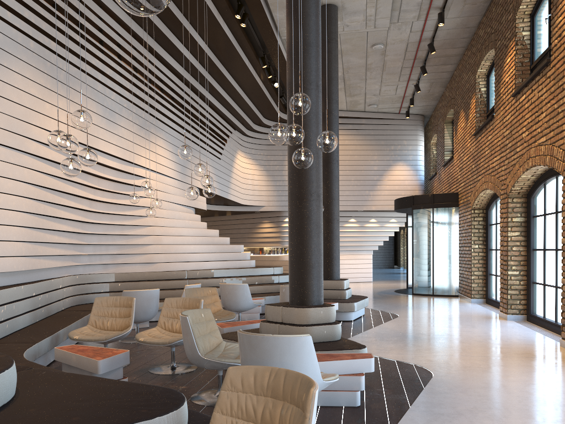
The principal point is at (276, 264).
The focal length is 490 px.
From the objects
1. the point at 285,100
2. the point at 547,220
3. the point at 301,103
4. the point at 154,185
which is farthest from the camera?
the point at 285,100

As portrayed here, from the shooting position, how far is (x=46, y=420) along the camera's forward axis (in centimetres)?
215

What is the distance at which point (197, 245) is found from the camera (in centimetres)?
1037

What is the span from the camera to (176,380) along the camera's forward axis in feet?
16.1

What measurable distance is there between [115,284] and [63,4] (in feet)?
15.2

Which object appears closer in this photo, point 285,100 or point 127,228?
point 127,228

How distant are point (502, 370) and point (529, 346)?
149 cm

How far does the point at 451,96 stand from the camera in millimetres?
13866

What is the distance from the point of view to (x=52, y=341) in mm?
5511

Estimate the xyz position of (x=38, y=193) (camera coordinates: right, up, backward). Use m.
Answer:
(-3.07, 0.91, -6.25)

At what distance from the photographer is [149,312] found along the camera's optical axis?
7.01 m

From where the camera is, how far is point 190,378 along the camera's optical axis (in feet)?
16.4

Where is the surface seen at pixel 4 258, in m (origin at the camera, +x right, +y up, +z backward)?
(-3.10, 0.07, -5.53)

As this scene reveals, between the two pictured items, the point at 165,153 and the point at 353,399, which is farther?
the point at 165,153

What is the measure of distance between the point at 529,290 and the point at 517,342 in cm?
218

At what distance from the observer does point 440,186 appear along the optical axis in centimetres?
1586

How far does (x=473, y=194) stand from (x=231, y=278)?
588 centimetres

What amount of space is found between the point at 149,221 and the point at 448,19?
297 inches

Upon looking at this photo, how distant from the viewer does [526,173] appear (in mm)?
7808

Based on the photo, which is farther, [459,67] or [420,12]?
[459,67]

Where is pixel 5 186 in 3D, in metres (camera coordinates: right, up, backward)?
(-3.09, 0.89, -5.55)

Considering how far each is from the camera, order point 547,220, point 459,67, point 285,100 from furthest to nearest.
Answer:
point 285,100 > point 459,67 > point 547,220

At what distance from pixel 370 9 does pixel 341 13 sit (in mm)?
565
